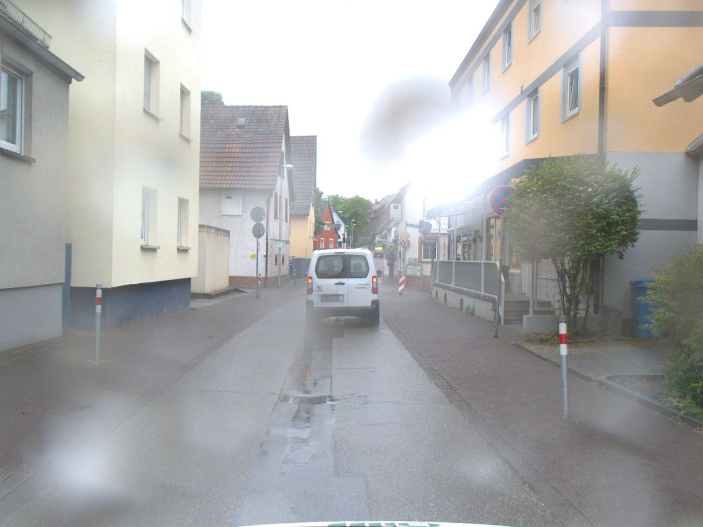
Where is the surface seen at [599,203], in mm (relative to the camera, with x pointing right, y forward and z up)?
(4309, 12366, 1002)

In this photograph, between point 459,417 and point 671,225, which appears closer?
point 459,417

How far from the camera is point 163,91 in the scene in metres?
16.4

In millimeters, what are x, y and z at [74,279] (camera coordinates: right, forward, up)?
(-5195, 13291, -285)

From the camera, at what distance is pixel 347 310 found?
16.3 meters

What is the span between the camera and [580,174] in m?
12.6

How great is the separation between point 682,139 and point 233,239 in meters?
27.2

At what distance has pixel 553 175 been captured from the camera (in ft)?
42.6

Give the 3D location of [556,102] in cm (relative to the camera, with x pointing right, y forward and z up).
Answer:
(511, 1767, 381)

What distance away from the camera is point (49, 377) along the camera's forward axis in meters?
8.64

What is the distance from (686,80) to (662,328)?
310 centimetres

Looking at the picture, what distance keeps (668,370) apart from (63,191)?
32.3ft

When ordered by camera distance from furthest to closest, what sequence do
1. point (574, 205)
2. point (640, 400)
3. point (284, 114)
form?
point (284, 114) → point (574, 205) → point (640, 400)

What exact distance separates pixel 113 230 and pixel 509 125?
44.4ft

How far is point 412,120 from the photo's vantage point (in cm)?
3435

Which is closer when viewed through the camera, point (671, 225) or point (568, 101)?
point (671, 225)

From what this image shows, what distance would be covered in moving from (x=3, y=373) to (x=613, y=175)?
10199 mm

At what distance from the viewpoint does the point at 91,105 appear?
43.5 feet

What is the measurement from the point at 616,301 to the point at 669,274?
6906mm

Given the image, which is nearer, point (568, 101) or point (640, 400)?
point (640, 400)

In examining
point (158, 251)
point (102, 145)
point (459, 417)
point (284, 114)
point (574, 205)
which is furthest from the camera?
point (284, 114)

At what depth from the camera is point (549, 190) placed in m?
12.7

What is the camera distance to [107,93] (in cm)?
1328
